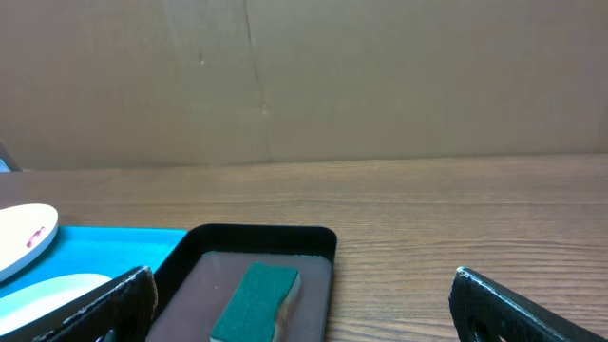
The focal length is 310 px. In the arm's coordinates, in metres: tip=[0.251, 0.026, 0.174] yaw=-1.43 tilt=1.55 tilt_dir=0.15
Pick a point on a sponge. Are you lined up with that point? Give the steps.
Sponge: at (254, 314)
Going straight down, the gripper lands: below the picture
Gap right in the picture ≈ -0.059 m
Gap up in the picture ≈ 0.118 m
Picture right, in the arm's axes = (cos(yaw), sin(yaw)) = (cos(-1.43), sin(-1.43)) = (0.140, -0.990)
Picture up, in the arm's axes = (-sin(yaw), cos(yaw)) = (0.990, 0.140)
Move = gap right · picture right + gap up · picture up = -0.059 · (0.140, -0.990) + 0.118 · (0.990, 0.140) = (0.109, 0.075) m
Target = tip + move = (0.251, 0.026) + (0.109, 0.075) = (0.360, 0.101) m
Distance to move = √(0.109² + 0.075²) = 0.132 m
Lined up (within 0.02 m)? 0.132 ≥ 0.02, so no
